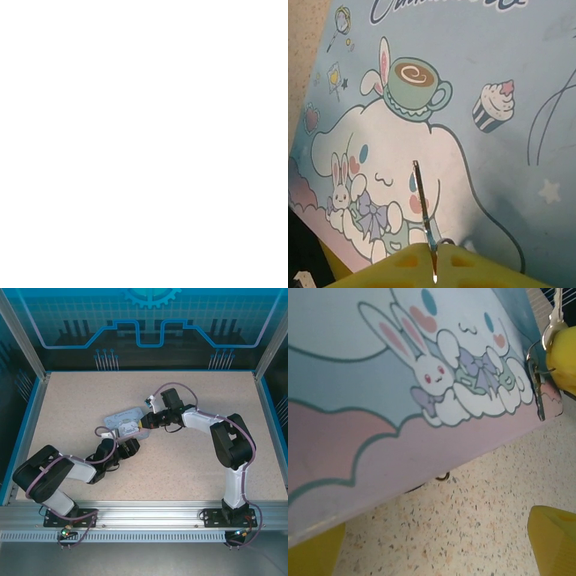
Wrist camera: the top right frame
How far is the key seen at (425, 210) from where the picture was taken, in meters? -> 0.112 m
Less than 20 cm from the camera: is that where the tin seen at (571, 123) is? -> Yes
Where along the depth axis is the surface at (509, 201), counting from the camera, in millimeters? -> 93 mm
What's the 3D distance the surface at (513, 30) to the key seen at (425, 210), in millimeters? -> 62 mm
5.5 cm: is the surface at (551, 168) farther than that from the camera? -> Yes
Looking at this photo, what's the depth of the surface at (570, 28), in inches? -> 3.5 in
